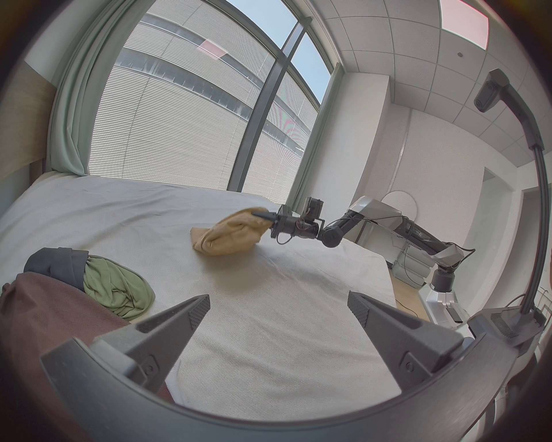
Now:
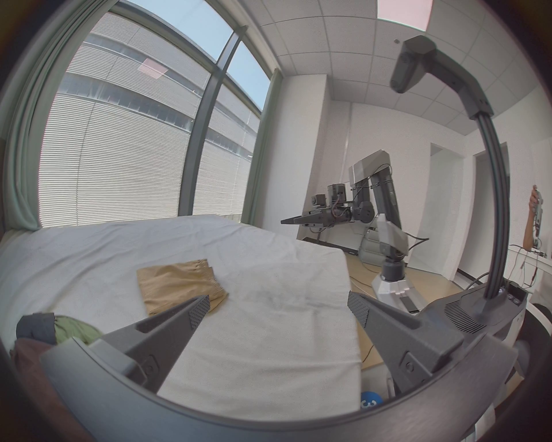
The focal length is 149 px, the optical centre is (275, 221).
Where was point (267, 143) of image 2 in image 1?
[323, 137]
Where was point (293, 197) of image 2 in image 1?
[339, 198]
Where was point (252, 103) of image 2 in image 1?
[312, 94]
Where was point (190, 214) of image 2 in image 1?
[239, 192]
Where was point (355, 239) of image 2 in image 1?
[393, 252]
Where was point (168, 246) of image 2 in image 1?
[222, 215]
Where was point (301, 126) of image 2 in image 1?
[359, 125]
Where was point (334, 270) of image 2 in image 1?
[379, 273]
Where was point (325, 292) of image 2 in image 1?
[372, 290]
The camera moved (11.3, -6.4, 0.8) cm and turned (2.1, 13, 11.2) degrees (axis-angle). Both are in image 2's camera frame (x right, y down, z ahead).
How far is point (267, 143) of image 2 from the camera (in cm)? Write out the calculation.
Same point in image 1: (323, 137)
Lens distortion: too large to triangulate
Depth by eye ≈ 214.6 cm
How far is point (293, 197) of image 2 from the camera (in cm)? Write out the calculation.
Same point in image 1: (339, 198)
Lens distortion: small
Without the rotation = (339, 198) rotated by (-2.1, -13, -11.2) degrees = (297, 197)
Shift in x = 297 − 293 = 4 px, too small to triangulate
Depth by eye ≈ 216.9 cm
